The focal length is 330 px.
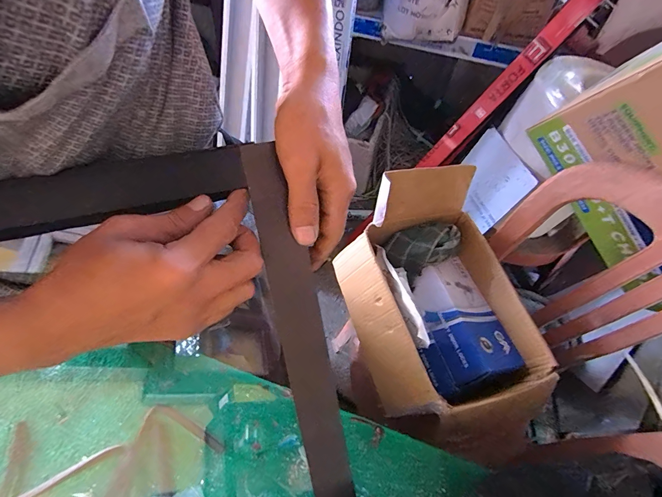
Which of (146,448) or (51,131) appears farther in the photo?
(146,448)

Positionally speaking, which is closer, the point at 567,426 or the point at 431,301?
the point at 431,301

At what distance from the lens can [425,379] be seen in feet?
1.590

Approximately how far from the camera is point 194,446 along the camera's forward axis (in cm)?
41.8

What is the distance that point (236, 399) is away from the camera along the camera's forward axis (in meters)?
0.453

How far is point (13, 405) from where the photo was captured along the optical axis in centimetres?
44.2

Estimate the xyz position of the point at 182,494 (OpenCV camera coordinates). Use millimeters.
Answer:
(-174, 287, 392)

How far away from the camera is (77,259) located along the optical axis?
7.80 inches

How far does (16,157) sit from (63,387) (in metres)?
0.383

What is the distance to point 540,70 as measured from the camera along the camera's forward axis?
2.305 feet

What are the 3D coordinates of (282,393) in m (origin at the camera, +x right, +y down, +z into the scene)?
(-0.067, 0.201, 0.467)

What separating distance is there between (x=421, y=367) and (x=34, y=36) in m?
0.508

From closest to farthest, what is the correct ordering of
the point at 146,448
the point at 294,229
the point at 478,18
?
the point at 294,229 → the point at 146,448 → the point at 478,18

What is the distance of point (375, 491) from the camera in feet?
1.321

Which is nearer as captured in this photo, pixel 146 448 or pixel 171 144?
pixel 171 144

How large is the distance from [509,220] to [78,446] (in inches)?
29.67

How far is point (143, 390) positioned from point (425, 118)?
1.472m

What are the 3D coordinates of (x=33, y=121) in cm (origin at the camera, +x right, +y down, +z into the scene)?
(-16.6, -7.1, 18.7)

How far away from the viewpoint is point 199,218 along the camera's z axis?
25.1cm

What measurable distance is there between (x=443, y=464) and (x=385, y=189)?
39.1 cm

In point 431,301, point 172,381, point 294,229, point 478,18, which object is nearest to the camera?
point 294,229

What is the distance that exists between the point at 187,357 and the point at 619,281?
26.81 inches

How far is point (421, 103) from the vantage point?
1.499 metres
